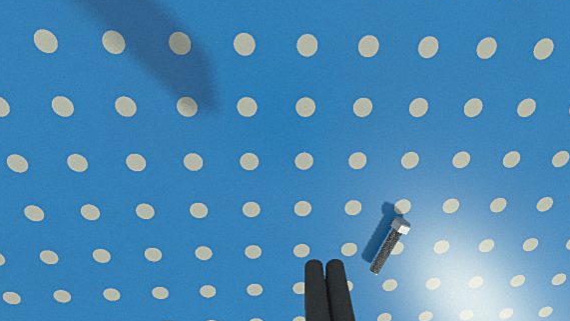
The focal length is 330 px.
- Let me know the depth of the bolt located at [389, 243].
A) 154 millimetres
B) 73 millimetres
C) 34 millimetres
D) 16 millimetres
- A) 154 millimetres
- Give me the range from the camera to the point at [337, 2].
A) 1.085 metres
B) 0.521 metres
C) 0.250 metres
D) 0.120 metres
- D) 0.120 metres
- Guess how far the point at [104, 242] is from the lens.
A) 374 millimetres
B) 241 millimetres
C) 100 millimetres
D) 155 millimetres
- D) 155 millimetres
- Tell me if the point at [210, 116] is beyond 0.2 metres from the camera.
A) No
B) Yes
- A) No
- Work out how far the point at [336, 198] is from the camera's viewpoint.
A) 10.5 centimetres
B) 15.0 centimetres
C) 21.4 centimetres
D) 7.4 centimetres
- B) 15.0 centimetres
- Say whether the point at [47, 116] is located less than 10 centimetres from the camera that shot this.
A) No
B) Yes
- A) No
